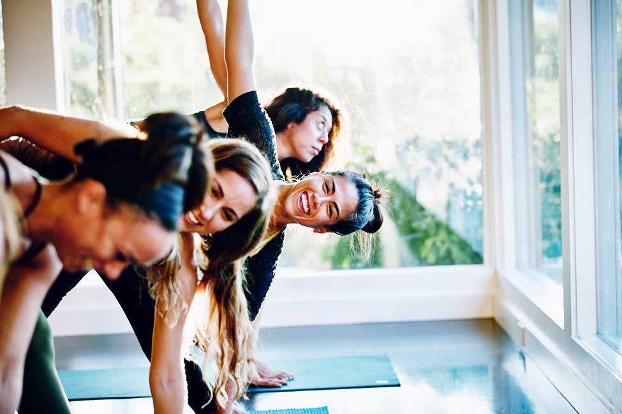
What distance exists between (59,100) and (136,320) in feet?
7.61

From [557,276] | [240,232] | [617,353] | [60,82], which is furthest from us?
[60,82]

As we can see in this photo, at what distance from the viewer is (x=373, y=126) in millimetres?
4508

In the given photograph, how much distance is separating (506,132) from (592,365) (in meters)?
1.81

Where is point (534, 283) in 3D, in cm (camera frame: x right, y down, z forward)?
(118, 40, 387)

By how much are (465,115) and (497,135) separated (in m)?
0.31

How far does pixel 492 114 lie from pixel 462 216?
2.17 feet

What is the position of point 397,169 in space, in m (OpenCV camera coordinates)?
(0.54, -0.23, 4.52)

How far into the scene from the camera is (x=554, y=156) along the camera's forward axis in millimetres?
3537

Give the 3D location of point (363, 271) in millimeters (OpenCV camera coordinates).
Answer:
(321, 393, 4488)

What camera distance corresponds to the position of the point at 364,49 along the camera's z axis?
4.45 meters

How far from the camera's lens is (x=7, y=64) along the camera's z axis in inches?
167

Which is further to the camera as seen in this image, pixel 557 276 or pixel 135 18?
pixel 135 18

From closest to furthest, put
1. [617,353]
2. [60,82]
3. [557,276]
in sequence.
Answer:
[617,353], [557,276], [60,82]

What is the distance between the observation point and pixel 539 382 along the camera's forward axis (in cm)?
309

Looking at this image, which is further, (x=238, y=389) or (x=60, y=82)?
(x=60, y=82)

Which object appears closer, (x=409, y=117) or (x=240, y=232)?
(x=240, y=232)

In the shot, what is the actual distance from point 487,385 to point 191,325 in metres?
1.38

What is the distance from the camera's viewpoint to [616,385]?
244cm

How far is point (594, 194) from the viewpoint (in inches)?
110

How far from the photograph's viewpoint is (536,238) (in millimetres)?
4027

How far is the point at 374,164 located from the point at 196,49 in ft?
4.22

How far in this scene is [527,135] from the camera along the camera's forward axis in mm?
4008
